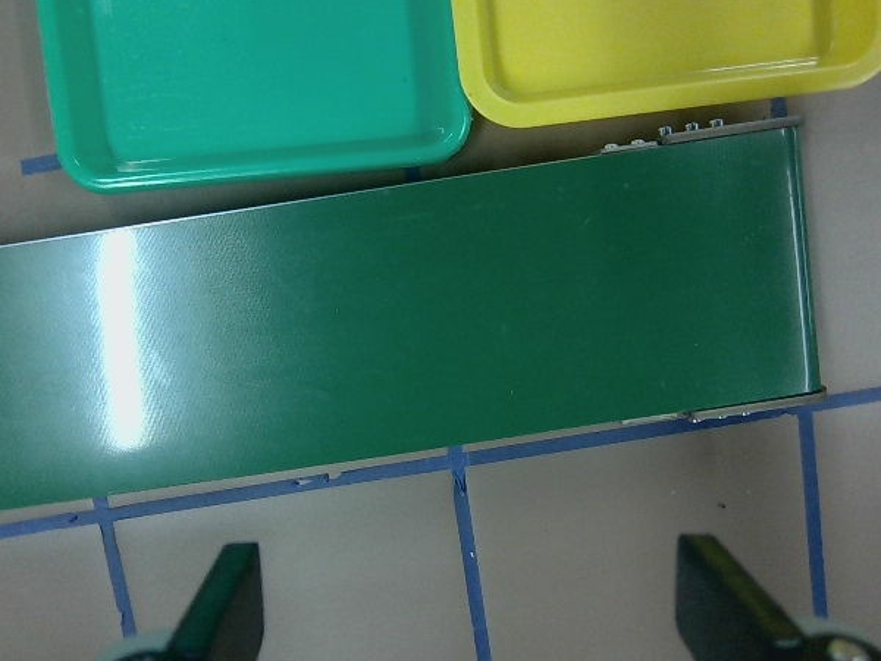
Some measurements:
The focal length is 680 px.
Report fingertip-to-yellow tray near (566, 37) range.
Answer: 0.363 m
